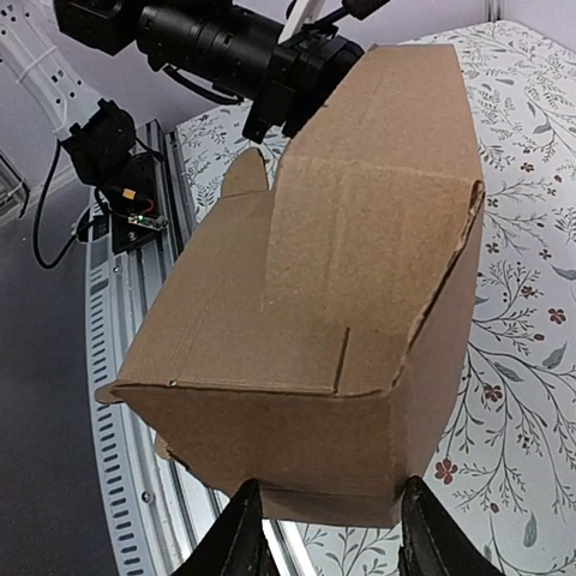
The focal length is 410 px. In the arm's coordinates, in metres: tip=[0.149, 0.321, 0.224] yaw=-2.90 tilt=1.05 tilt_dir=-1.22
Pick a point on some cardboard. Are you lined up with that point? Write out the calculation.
Cardboard: pixel (352, 401)
Where the gripper would land if it went straight down: (330, 496)
Error right in the image ≈ 0.011 m
Error up in the image ≈ 0.015 m
Image right, in the arm's axes = (cos(yaw), sin(yaw)) = (cos(-2.90), sin(-2.90)) = (-0.971, -0.239)
Image up, in the arm's axes = (-sin(yaw), cos(yaw)) = (0.239, -0.971)
Move = error right × image right + error up × image up = 0.011 × (-0.971, -0.239) + 0.015 × (0.239, -0.971) = (-0.007, -0.017) m
Goal = tip + move = (0.149, 0.321) + (-0.007, -0.017) = (0.142, 0.304) m
Distance to move = √((-0.007)² + (-0.017)²) = 0.018 m
Lined up (within 0.02 m)? 0.018 < 0.02, so yes
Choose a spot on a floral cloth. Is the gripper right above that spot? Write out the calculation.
Floral cloth: pixel (570, 465)
Where the gripper would land if it went straight down: (330, 496)
Error right in the image ≈ 0.148 m
Error up in the image ≈ 0.019 m
Image right, in the arm's axes = (cos(yaw), sin(yaw)) = (cos(-2.90), sin(-2.90)) = (-0.971, -0.239)
Image up, in the arm's axes = (-sin(yaw), cos(yaw)) = (0.239, -0.971)
Move = error right × image right + error up × image up = 0.148 × (-0.971, -0.239) + 0.019 × (0.239, -0.971) = (-0.139, -0.054) m
Goal = tip + move = (0.149, 0.321) + (-0.139, -0.054) = (0.010, 0.267) m
Distance to move = √((-0.139)² + (-0.054)²) = 0.149 m
Lined up (within 0.02 m)? 0.149 ≥ 0.02, so no
